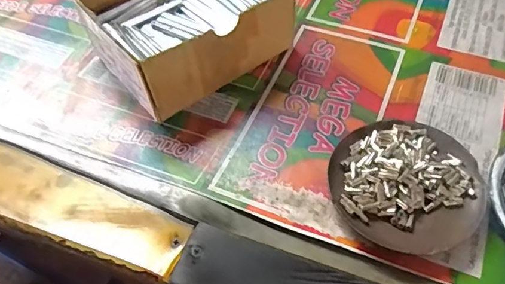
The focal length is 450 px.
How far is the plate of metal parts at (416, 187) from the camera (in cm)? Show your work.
Opposite edges: (329, 187), (486, 188)
Physical size ≈ 12.0 cm
Size in pixels = √((486 - 329)² + (188 - 187)²) = 157 px
Distance = focal length · physical size / size in pixels = 450 · 12.0 / 157 = 34.4 cm
